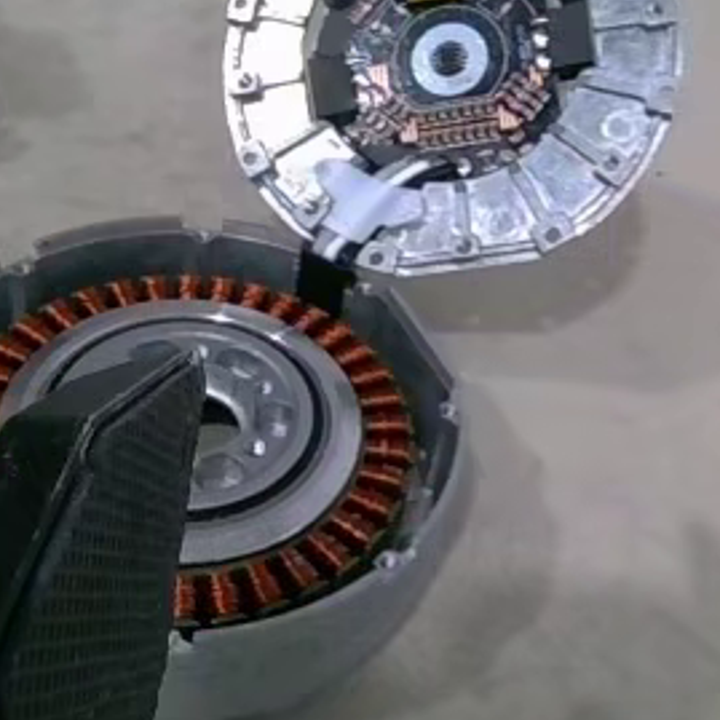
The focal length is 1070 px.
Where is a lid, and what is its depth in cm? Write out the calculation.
Location: (451, 60)
Opposite edges: (228, 103), (675, 21)
Apparent span = √((675 - 228)² + (103 - 21)²) = 454 px
Actual span ≈ 9.1 cm
Depth = focal length · actual span / apparent span = 1070 · 9.1 / 454 = 21.4 cm
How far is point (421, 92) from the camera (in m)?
0.216
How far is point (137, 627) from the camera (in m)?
0.083
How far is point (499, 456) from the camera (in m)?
0.205
